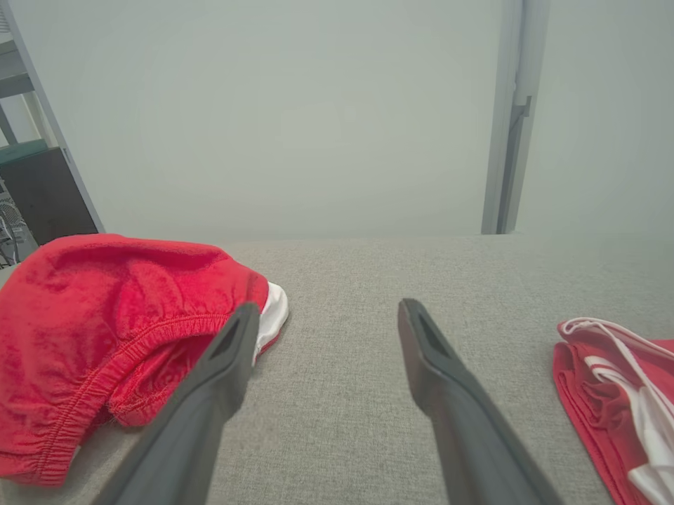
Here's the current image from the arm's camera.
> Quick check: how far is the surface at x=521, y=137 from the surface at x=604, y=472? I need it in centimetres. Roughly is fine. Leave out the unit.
59
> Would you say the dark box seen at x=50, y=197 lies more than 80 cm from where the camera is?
Yes
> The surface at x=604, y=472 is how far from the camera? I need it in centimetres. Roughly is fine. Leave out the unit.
18
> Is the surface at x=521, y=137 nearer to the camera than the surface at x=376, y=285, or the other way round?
surface at x=376, y=285
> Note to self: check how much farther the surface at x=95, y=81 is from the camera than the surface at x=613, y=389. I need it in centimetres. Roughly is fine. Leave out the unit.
47
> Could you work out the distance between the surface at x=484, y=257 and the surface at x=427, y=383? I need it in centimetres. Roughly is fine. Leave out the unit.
34
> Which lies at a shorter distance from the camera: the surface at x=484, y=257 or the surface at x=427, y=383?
surface at x=427, y=383
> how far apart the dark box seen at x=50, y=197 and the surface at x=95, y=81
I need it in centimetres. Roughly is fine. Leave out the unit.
71
